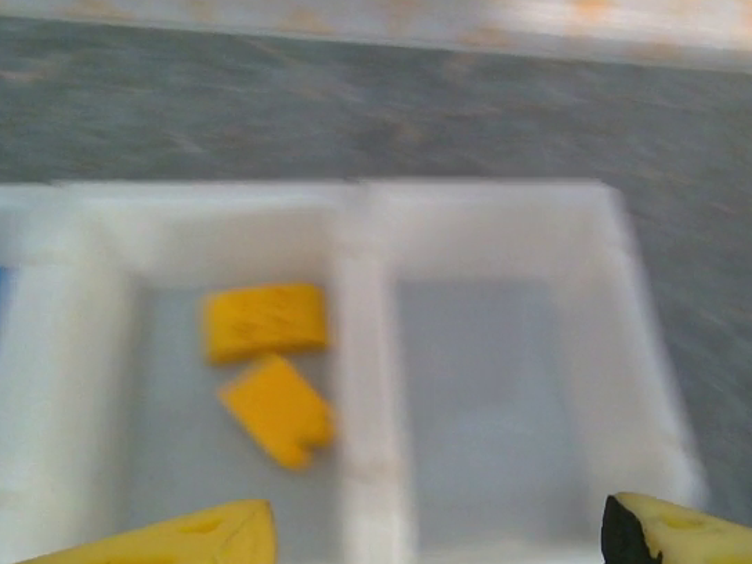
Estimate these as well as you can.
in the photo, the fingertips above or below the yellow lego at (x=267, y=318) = below
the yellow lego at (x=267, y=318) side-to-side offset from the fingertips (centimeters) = left: 8.2
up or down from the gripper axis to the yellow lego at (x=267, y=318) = down
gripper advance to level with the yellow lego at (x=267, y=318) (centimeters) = 16.9
